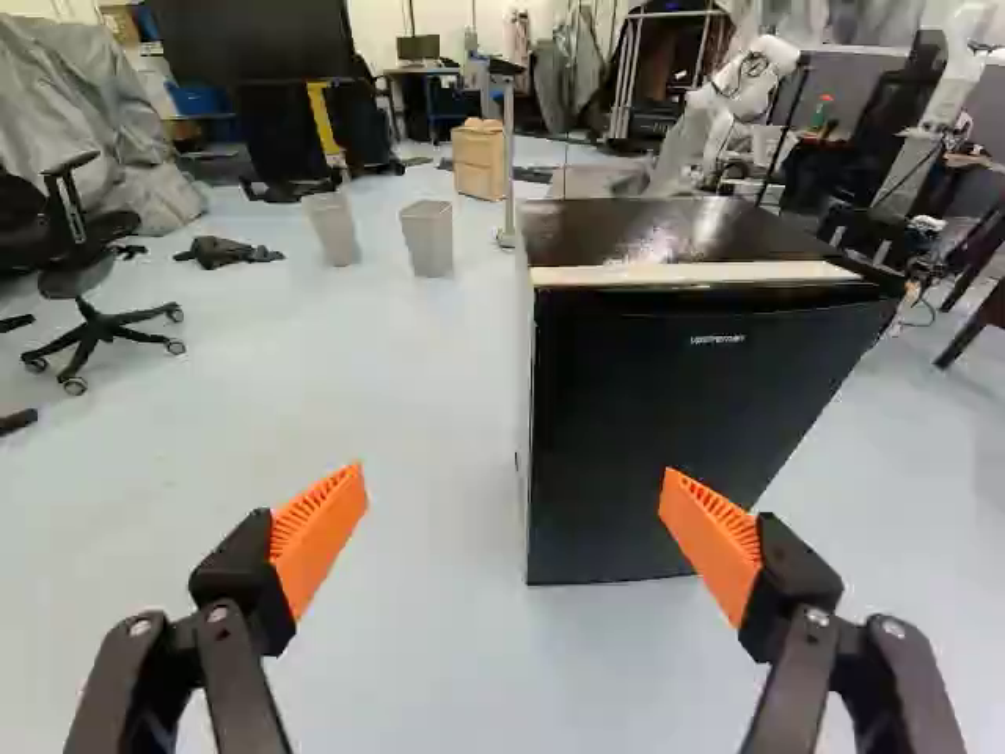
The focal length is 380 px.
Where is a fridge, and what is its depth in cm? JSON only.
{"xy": [676, 440], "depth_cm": 60.8}
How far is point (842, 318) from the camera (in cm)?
47.5
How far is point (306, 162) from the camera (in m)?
3.72
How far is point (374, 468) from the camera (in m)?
1.20
